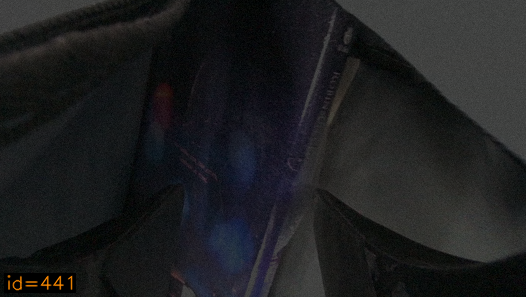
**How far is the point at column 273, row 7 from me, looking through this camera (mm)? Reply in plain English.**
Approximately 141 millimetres.

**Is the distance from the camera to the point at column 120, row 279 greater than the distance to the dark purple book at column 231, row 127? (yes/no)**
no

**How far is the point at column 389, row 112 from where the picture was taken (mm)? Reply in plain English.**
Looks like 193 millimetres.

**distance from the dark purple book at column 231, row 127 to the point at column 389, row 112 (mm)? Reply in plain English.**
Around 96 millimetres.

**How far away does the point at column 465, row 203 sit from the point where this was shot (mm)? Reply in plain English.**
Estimated at 168 millimetres.

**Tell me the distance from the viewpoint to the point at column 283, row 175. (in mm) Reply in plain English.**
About 143 millimetres.

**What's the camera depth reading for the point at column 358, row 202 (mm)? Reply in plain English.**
I'd estimate 203 millimetres.

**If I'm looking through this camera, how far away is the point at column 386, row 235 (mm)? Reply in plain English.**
Roughly 93 millimetres from the viewpoint.

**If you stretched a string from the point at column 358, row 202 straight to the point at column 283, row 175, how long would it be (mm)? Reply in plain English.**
I get 81 millimetres.

